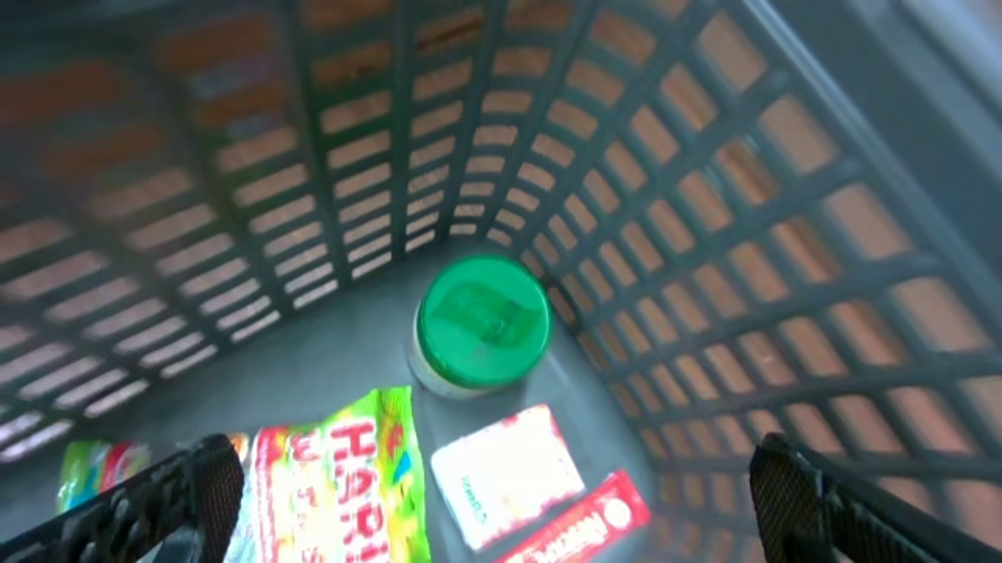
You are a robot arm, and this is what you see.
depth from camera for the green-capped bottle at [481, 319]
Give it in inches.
approx. 10.0 in
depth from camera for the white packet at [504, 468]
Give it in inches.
approx. 11.4 in
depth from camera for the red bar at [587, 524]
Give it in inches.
approx. 11.9 in
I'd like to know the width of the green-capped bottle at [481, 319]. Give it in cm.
approx. 6.7 cm
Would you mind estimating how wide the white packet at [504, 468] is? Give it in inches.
approx. 3.0 in
